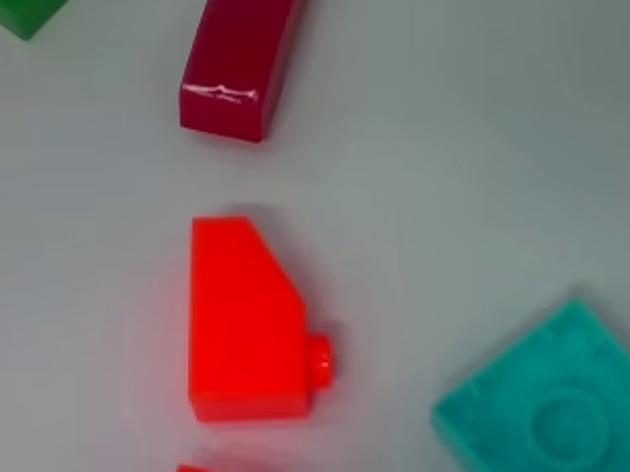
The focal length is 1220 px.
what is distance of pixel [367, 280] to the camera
217 millimeters, roughly.
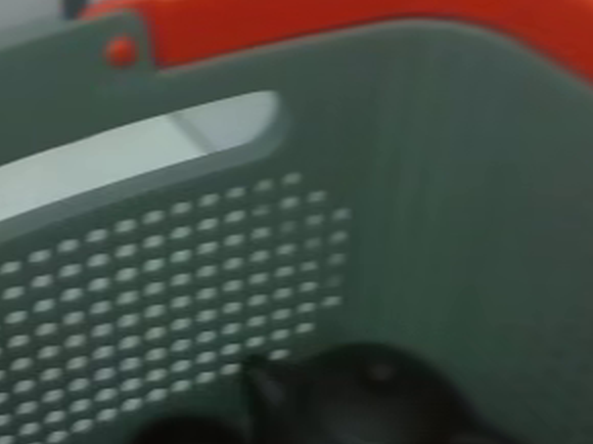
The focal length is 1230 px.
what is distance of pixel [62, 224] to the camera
383 millimeters, roughly.
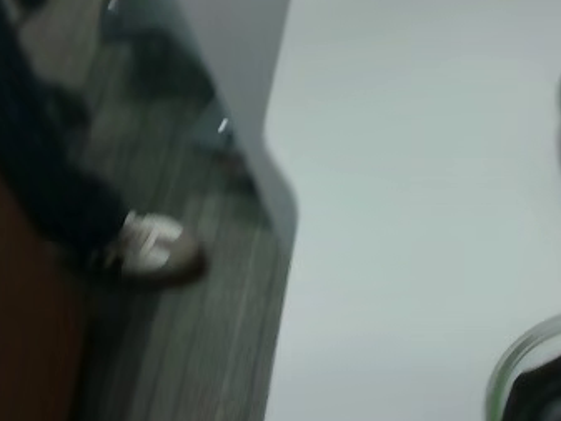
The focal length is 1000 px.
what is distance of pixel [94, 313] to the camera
1390 millimeters, roughly.
